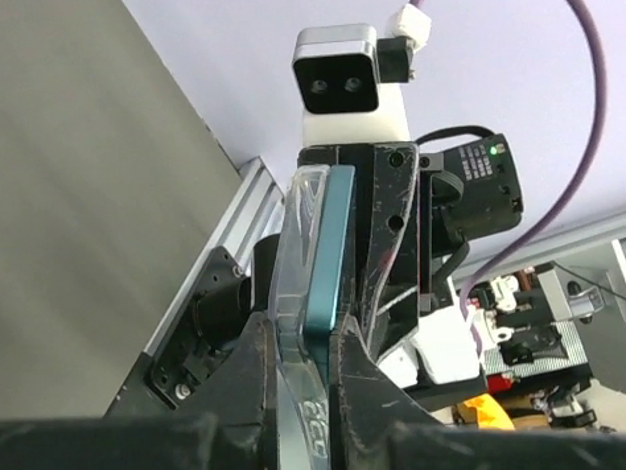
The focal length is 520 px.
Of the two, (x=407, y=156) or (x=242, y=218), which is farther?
(x=242, y=218)

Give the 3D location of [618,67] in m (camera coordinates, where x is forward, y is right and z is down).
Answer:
(0.613, 0.357, -0.195)

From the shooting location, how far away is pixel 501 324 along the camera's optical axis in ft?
4.617

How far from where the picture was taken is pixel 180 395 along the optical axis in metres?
0.439

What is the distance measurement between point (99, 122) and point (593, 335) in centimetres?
93.2

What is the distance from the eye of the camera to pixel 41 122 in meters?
0.425

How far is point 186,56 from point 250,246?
0.872 ft

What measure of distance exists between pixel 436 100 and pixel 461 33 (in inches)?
3.31

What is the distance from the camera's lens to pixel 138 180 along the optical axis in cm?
50.7

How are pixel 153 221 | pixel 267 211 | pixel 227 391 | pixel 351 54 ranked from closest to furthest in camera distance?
pixel 227 391
pixel 351 54
pixel 153 221
pixel 267 211

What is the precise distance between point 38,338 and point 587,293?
2.859 ft

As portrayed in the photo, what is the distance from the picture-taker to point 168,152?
0.569m

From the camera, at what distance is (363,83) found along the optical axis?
270 millimetres

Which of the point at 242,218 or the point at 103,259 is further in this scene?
the point at 242,218

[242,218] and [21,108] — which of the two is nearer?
[21,108]

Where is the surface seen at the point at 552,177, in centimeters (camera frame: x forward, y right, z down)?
(70.8, 32.6, -7.8)

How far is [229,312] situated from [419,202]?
0.803 ft

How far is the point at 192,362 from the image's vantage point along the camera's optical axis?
46.5 cm

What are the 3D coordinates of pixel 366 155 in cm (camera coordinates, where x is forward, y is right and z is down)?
(27.2, 2.8, -4.1)

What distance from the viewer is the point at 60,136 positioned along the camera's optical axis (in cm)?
43.7

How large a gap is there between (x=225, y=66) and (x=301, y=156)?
18.30 inches

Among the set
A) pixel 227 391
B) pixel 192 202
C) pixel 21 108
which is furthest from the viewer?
pixel 192 202

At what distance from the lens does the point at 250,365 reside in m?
0.101
